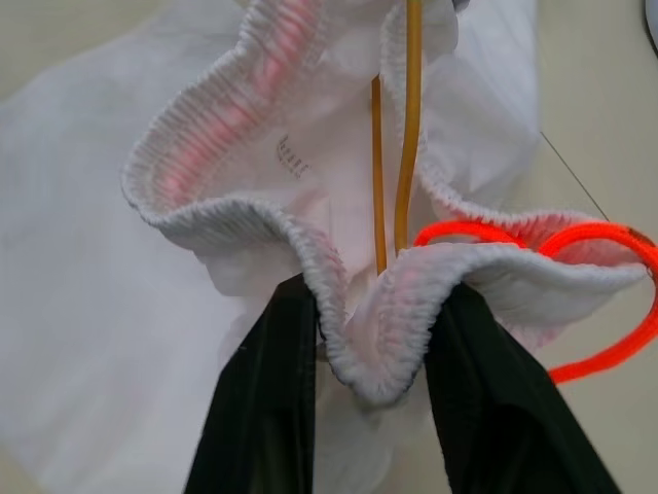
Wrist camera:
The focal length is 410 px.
Prompt: Check which of the spot at (259, 60) and the spot at (172, 45) is farther from the camera.
Response: spot at (172, 45)

Prompt: Which lies at a shorter distance from the camera: the gathered waistband at (207, 135) or the spot at (265, 364)?
Response: spot at (265, 364)

Prompt: how far the gathered waistband at (207, 135) from the spot at (21, 228)
(Unit: cm) Digits only.
Response: 12.9

